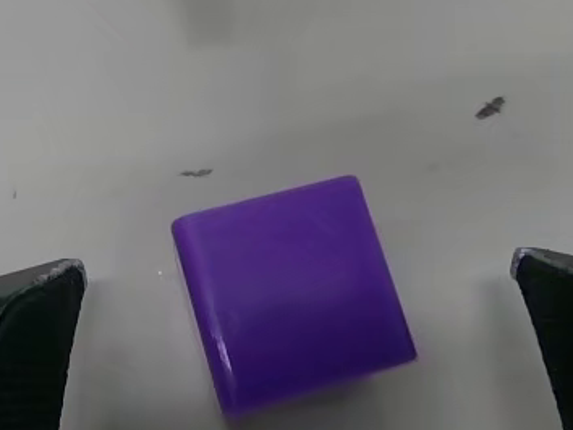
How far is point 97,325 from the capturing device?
0.347ft

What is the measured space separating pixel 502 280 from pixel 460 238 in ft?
0.034

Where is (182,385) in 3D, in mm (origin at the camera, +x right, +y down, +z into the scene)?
(-17, 28, 104)

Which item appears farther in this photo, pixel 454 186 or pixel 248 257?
pixel 454 186

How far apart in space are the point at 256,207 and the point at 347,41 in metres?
0.054

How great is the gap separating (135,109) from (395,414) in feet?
0.240

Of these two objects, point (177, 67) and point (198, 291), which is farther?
point (177, 67)

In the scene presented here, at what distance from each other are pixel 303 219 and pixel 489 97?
0.059 metres

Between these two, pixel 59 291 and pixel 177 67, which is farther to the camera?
pixel 177 67

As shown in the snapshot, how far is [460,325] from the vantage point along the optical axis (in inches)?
4.43

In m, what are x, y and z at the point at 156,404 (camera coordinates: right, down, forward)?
(-0.021, 0.031, 0.102)

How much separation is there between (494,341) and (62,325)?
0.237ft

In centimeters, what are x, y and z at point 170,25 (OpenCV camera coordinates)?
(-2.4, -3.9, 12.9)

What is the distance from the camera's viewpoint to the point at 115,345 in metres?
0.105

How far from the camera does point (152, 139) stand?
12.0 cm

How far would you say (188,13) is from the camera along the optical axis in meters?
0.130

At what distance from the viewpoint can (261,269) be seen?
0.303ft

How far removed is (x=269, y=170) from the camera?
0.121 meters

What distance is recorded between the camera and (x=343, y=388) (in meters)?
0.108

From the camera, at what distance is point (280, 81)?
128 mm

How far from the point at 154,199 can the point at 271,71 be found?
36mm
